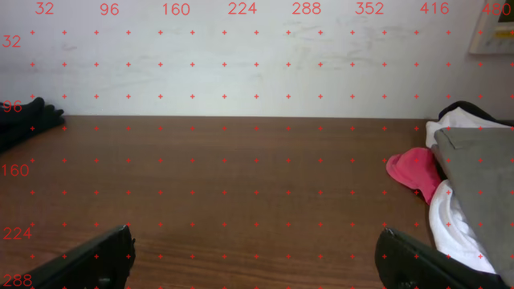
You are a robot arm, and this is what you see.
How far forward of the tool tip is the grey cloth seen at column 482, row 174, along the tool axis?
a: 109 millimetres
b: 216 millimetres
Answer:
b
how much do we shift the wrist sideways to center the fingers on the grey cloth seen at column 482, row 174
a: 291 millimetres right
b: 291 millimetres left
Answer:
a
